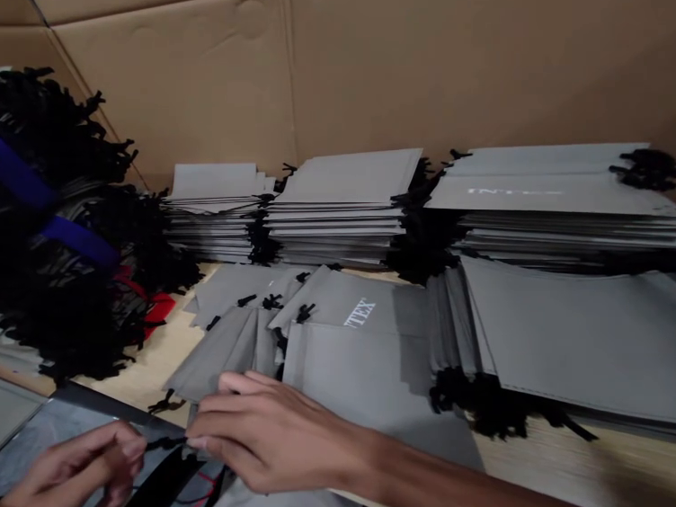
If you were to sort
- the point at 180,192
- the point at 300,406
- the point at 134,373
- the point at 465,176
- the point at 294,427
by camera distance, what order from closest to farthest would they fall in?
the point at 294,427
the point at 300,406
the point at 134,373
the point at 465,176
the point at 180,192

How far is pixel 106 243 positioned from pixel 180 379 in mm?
225

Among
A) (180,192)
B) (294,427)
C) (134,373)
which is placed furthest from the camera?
(180,192)

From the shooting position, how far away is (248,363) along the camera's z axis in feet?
0.959

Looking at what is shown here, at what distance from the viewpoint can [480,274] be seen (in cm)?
34.3

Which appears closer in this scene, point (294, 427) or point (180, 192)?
point (294, 427)

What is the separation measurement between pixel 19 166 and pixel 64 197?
5.1cm

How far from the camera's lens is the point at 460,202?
1.276 feet

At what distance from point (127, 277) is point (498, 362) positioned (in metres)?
0.407

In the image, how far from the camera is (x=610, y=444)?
28.2cm

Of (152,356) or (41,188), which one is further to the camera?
(152,356)

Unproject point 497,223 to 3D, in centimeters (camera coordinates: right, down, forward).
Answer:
(16.6, -4.1, 38.2)

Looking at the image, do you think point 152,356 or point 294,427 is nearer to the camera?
point 294,427

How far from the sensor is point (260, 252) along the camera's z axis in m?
0.465

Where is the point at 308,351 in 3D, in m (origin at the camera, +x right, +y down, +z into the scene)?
(-0.034, 0.149, 0.315)

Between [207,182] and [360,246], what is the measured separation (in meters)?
0.354

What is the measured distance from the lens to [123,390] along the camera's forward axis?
0.264m

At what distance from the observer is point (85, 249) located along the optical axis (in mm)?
249

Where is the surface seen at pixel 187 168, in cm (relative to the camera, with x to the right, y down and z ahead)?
(-30.9, -23.5, 54.3)

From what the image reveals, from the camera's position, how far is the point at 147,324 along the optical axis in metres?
0.344

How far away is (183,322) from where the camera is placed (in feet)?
1.176

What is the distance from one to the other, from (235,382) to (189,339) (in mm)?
147

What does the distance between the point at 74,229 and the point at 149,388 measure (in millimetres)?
258
